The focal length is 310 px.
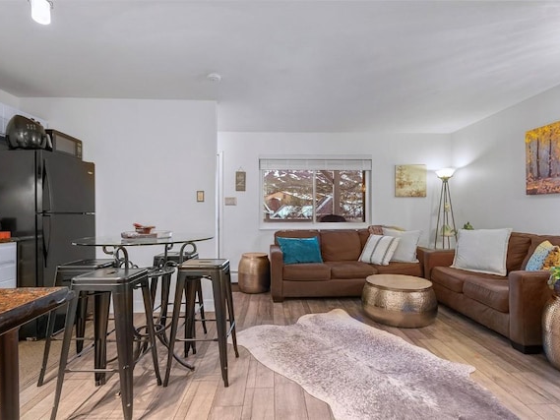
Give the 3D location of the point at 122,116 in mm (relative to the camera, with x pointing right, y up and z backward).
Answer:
(-1785, 1061, -3539)

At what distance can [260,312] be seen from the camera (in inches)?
136

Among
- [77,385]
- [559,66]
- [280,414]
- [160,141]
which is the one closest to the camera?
[280,414]

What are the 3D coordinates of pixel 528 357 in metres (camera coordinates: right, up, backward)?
(1.89, -1.12, -2.32)

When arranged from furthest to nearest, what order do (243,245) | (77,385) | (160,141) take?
(243,245)
(160,141)
(77,385)

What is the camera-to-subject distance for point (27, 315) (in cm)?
73

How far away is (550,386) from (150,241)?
270 centimetres

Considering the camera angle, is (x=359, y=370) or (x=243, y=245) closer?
(x=359, y=370)

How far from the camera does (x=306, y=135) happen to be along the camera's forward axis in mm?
5009

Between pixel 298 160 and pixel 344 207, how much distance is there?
1102mm

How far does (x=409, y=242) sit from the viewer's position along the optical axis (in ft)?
13.4

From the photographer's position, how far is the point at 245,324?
122 inches

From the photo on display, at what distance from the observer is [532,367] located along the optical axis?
217 centimetres

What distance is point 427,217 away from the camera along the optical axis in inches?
199

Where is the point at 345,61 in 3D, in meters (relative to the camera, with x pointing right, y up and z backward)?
(0.56, 1.26, -2.61)

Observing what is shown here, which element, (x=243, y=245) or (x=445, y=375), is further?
(x=243, y=245)

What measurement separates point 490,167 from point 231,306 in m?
3.86

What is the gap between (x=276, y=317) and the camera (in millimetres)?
3283

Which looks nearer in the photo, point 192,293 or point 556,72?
point 192,293

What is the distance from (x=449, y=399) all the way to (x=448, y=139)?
4.36 metres

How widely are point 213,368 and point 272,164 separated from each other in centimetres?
334

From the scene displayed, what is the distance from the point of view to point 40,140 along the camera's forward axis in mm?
2813

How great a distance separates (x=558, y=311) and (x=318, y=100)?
2.84 m
